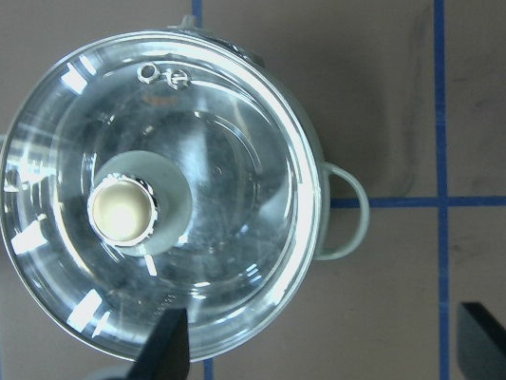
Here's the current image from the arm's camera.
Aligning the claw with the lid in the gripper's frame takes 4 inches left and 1 inch up.
